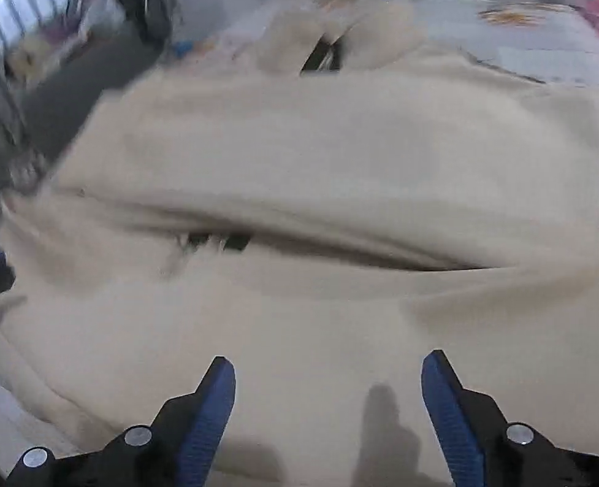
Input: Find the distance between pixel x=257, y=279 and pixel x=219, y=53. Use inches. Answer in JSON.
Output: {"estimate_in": 15.1}
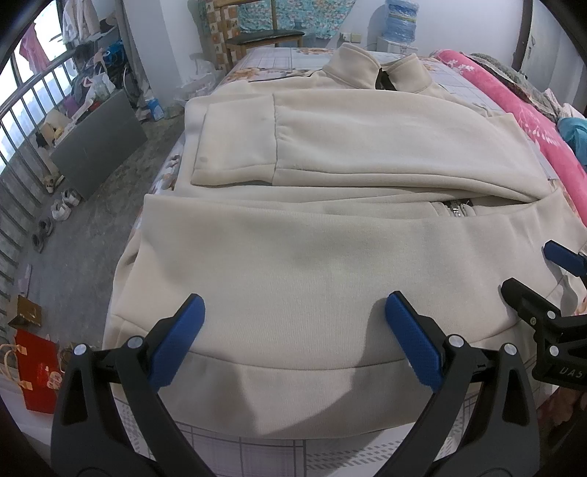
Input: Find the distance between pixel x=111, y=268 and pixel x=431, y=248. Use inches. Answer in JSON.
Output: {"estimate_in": 39.1}
